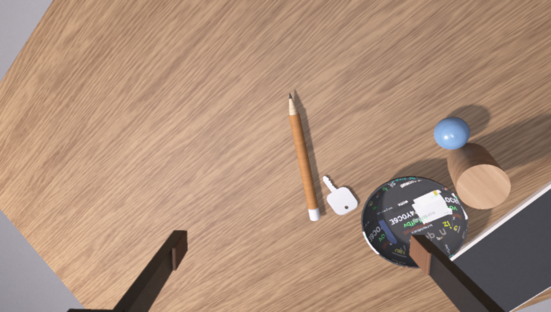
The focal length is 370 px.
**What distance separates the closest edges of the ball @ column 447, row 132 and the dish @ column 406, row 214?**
About 2.9 cm

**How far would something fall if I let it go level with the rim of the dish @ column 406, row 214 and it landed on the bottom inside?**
About 2.2 cm

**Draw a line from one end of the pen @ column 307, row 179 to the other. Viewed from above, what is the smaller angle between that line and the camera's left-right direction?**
About 77°

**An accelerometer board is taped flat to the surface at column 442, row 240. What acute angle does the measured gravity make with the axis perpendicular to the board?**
About 51°

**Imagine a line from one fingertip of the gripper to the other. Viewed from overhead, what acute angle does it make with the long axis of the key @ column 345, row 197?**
About 51°

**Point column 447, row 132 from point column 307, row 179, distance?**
About 13.5 cm

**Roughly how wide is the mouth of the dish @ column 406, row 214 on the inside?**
About 8.8 cm

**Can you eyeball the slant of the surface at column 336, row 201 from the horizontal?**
About 0°

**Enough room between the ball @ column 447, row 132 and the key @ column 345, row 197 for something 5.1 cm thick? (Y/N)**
Y

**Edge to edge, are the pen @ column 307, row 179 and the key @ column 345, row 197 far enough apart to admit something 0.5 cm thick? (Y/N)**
Y

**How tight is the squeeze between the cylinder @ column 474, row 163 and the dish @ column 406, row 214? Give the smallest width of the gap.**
About 0.7 cm

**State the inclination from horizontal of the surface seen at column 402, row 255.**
About 61°

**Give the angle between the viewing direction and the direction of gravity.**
About 25°

